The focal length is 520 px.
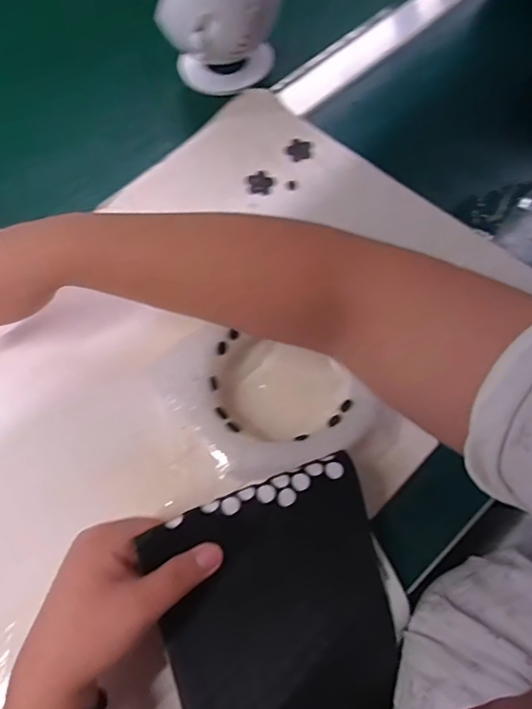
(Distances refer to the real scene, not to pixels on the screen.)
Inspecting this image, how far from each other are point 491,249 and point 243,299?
228 mm

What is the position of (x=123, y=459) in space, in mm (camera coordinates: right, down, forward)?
(-102, 75, 368)

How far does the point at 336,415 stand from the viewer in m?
0.347

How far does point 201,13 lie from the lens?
458 millimetres

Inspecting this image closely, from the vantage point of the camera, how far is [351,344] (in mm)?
303

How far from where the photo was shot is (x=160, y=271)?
347 mm

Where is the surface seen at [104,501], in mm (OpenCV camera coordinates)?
(-113, 103, 360)

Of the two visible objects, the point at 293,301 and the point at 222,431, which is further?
the point at 222,431

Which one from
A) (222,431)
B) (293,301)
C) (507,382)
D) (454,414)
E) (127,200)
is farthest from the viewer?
(127,200)

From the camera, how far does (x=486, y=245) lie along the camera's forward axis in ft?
1.420

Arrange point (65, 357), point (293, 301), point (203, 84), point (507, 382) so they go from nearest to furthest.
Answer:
point (507, 382) → point (293, 301) → point (65, 357) → point (203, 84)

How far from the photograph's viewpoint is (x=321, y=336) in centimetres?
31.1

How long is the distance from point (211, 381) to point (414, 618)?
7.87 inches

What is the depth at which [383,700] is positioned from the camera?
32.7 centimetres

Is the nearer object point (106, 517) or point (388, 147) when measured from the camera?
point (106, 517)

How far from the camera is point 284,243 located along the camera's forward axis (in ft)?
1.013

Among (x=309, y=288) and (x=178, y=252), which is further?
(x=178, y=252)

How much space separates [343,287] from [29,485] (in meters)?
0.262

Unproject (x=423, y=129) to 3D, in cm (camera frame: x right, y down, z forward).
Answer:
(14.3, -20.4, 47.9)

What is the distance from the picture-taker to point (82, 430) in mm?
382

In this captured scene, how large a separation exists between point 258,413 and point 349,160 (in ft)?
0.829

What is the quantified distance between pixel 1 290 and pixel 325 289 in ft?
0.722

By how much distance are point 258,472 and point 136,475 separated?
0.089 meters
